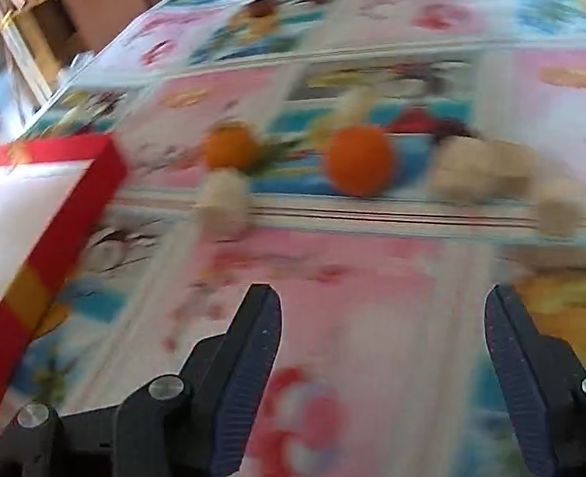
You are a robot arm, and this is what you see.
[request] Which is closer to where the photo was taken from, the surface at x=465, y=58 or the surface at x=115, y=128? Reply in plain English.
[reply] Between the surface at x=115, y=128 and the surface at x=465, y=58, the nearer to the camera turns out to be the surface at x=465, y=58.
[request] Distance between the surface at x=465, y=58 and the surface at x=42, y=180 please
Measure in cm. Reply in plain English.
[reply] A straight line from the surface at x=465, y=58 to the surface at x=42, y=180 would be 31.5 centimetres long.
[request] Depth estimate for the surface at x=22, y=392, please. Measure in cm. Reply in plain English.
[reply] The range from the camera to the surface at x=22, y=392 is 20.7 centimetres.
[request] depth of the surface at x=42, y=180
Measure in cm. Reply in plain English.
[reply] The distance between the camera and the surface at x=42, y=180 comes out to 33.3 centimetres.
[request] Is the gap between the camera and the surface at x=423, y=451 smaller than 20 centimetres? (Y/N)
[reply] Y
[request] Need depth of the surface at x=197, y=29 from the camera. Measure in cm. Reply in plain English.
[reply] Along the camera's viewing axis, the surface at x=197, y=29 is 46.1 centimetres out.
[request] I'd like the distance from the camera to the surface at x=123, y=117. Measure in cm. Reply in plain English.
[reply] From the viewpoint of this photo, the surface at x=123, y=117 is 37.5 centimetres away.
